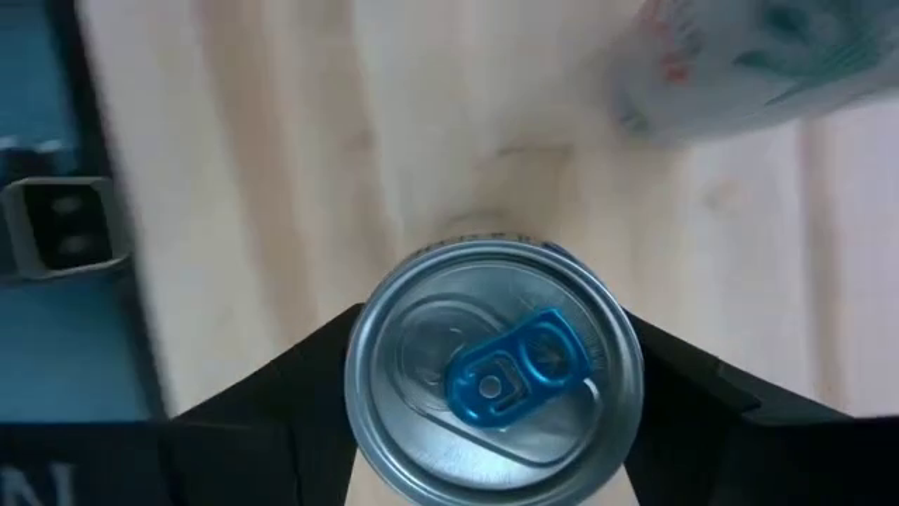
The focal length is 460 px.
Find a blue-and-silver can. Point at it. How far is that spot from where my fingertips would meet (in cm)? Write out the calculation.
Where the fingertips would meet: pixel (491, 326), depth ≈ 10.9 cm
Blue-and-silver can: pixel (495, 360), depth ≈ 7.8 cm
Ahead = object depth - fingertip depth = 7.8 - 10.9 = -3.1 cm
Right of the fingertips ≈ -0.2 cm
Down from the fingertips ≈ 0.1 cm
Distance = √(ahead² + right² + down²) = √((-3.1)² + (-0.2)² + 0.1²) = 3.1 cm
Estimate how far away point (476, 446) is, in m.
0.080
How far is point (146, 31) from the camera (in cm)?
22.2
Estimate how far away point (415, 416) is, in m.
0.081
